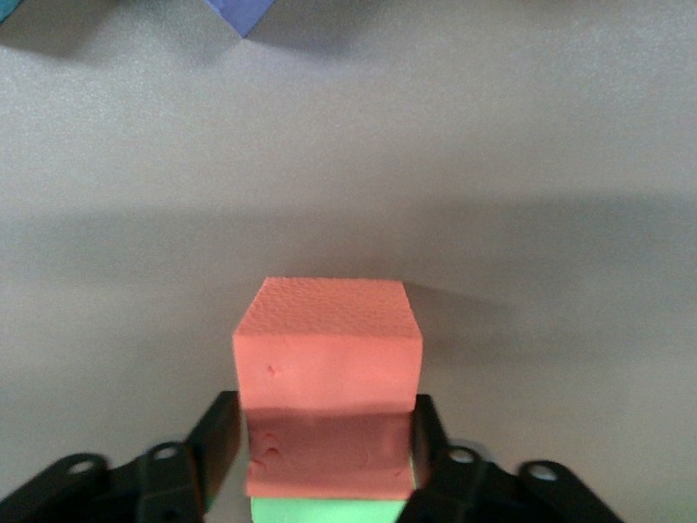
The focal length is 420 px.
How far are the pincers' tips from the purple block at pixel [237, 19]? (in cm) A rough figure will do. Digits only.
15
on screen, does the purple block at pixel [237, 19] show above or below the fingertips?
Above
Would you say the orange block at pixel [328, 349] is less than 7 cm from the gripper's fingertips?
Yep
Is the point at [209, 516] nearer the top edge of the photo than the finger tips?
Nope
